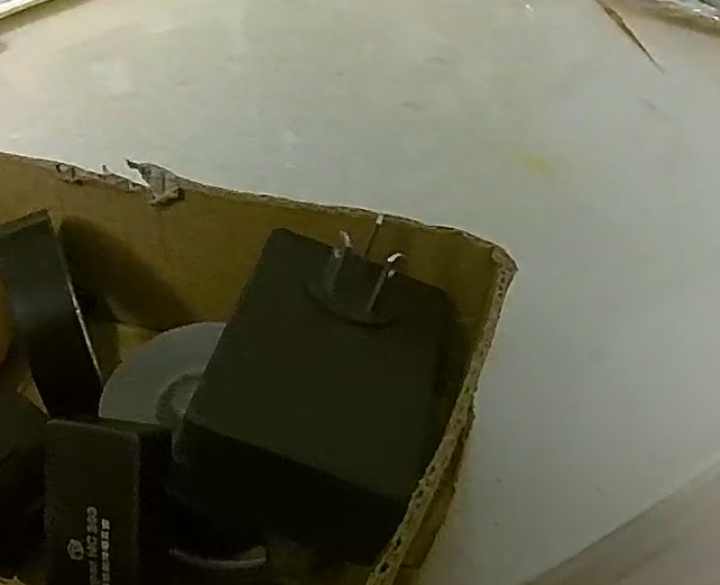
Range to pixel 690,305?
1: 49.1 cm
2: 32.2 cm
2
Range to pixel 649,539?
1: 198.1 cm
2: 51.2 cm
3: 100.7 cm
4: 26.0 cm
4
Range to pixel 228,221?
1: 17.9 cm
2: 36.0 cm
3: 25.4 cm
3
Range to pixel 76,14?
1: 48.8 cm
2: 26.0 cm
1
